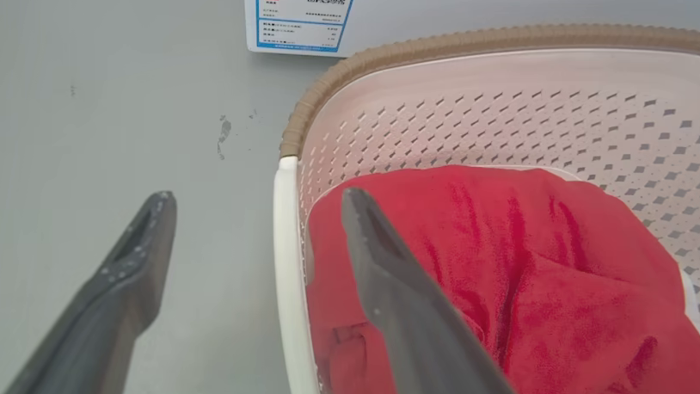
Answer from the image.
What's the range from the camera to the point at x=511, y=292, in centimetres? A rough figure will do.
34 cm
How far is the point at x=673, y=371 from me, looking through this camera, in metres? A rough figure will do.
0.31 m
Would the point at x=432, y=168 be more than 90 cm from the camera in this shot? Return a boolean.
False
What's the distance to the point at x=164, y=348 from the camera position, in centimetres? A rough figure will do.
35 cm
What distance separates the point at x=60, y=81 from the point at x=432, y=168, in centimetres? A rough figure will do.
40 cm
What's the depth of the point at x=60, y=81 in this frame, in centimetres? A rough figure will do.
41 cm
